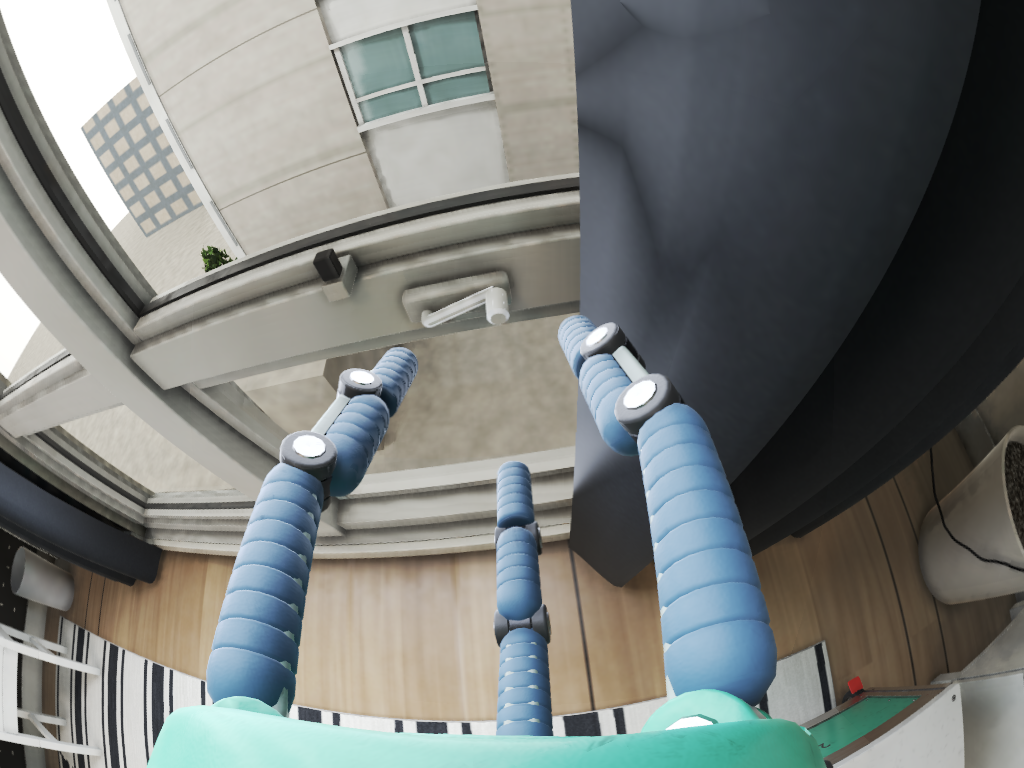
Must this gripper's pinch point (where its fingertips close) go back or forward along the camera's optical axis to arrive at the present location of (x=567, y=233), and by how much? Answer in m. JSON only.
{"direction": "forward", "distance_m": 0.145}

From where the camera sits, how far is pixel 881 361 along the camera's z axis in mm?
183

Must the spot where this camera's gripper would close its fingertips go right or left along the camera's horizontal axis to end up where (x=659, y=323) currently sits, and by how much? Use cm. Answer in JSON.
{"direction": "right", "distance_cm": 8.0}

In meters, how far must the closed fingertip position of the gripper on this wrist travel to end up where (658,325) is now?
0.093

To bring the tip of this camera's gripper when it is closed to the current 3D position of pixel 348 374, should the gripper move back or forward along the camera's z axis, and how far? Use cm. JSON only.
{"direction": "back", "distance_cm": 3.7}

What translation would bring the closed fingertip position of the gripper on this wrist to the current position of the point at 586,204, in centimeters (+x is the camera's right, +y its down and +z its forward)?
(4.3, -9.7, 1.9)

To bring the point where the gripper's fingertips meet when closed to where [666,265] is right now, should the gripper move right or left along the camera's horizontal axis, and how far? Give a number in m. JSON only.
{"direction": "right", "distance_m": 0.074}

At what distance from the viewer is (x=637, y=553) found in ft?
1.503

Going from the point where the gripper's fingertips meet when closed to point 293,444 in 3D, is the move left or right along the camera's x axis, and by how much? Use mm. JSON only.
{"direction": "left", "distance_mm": 47}

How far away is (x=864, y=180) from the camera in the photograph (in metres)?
0.073

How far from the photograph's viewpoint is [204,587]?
2.673 feet

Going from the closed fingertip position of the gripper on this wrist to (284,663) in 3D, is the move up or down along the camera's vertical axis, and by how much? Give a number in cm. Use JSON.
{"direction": "down", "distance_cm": 3.6}

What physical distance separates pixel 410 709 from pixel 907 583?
1156mm

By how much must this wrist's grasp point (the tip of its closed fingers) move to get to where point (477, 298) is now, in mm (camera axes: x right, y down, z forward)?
(-20, -74, 138)

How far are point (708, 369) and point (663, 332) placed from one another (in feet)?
0.098

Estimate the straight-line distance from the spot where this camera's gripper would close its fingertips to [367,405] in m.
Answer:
0.060

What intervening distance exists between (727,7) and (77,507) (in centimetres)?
157.1

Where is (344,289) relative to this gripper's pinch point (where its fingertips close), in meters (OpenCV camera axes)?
(-0.125, -0.084, 0.132)

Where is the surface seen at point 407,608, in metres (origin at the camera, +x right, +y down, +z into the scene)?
(-0.222, 0.478, 0.764)

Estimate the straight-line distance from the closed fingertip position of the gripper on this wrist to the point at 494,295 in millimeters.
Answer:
144
